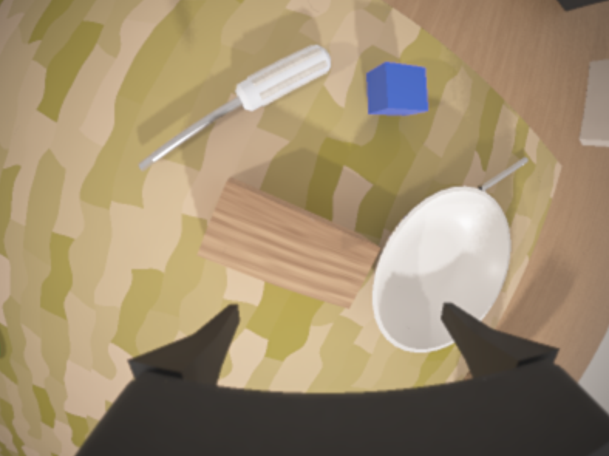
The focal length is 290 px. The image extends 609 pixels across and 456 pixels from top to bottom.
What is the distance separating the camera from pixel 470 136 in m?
0.206

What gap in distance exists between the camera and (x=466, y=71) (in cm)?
19.2

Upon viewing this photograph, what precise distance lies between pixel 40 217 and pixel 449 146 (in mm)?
315

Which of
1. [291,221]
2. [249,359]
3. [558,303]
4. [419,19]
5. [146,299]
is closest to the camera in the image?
[291,221]

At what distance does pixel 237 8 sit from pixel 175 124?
87 millimetres

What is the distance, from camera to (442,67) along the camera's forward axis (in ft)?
0.614

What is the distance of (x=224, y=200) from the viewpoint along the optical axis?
0.486ft

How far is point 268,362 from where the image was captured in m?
0.215

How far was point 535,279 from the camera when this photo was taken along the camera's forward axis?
136.1cm

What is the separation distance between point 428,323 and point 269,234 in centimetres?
15.7

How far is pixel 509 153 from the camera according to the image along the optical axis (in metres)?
0.219

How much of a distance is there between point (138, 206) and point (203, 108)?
2.94 inches

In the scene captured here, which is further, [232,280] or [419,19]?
[419,19]

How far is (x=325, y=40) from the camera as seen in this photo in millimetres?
167

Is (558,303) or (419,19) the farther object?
(558,303)

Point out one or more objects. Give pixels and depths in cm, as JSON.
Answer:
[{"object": "hex key", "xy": [501, 175], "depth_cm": 21.6}, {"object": "cube", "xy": [396, 90], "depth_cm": 15.6}, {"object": "block", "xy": [286, 245], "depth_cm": 16.1}, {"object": "screwdriver", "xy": [257, 91], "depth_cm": 15.1}, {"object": "bowl", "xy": [441, 266], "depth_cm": 22.3}]

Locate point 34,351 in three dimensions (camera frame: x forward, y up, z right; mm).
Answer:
(172, -116, -248)

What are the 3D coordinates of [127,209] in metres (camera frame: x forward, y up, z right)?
(0.168, 0.011, -0.116)
